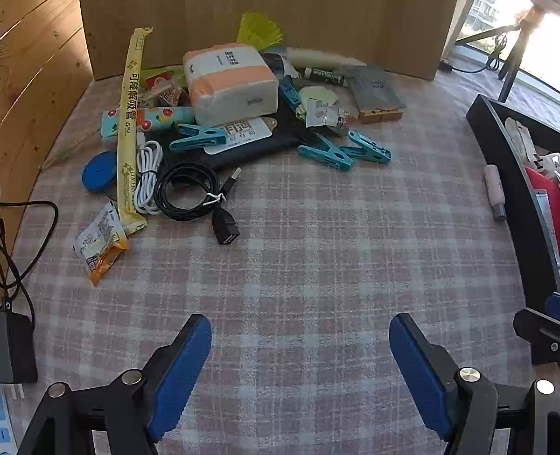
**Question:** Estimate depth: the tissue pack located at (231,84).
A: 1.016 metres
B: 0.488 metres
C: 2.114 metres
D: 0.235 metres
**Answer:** D: 0.235 metres

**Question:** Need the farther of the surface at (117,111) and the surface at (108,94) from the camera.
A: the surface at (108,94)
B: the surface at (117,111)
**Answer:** A: the surface at (108,94)

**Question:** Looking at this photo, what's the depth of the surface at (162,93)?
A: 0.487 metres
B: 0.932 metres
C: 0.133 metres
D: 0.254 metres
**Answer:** D: 0.254 metres

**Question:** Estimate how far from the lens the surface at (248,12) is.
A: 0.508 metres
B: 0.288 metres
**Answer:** B: 0.288 metres

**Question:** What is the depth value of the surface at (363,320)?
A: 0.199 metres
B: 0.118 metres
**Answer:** A: 0.199 metres

